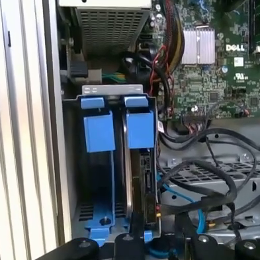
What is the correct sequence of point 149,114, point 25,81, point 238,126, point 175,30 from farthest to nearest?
point 238,126, point 25,81, point 175,30, point 149,114

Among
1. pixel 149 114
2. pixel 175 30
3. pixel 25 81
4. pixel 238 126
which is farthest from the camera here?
pixel 238 126

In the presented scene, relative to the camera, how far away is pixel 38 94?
33.4cm

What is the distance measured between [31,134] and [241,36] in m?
0.300

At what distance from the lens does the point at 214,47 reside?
0.333m

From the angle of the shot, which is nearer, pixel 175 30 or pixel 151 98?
pixel 151 98

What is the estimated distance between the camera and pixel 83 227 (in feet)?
0.734

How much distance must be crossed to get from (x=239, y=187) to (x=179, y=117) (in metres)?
0.115

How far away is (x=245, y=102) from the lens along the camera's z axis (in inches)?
13.80

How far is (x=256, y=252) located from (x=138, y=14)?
16.7 cm

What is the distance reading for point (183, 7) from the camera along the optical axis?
0.331 metres

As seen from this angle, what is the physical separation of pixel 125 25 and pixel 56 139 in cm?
10.9

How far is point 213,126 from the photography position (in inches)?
14.05

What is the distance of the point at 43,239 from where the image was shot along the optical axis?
335 millimetres

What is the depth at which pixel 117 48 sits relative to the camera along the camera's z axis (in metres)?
0.289

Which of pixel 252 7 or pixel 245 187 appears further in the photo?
pixel 252 7

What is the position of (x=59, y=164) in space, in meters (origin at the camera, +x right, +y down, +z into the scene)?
(-0.048, 0.023, 0.178)

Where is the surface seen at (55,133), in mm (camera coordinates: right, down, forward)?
(-50, 2, 178)

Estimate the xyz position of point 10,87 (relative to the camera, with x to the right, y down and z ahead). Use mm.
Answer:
(-147, -52, 328)

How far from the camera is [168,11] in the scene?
259 millimetres

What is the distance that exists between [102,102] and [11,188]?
0.214 m

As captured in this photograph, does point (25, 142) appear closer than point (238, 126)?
Yes

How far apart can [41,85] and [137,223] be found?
255 millimetres
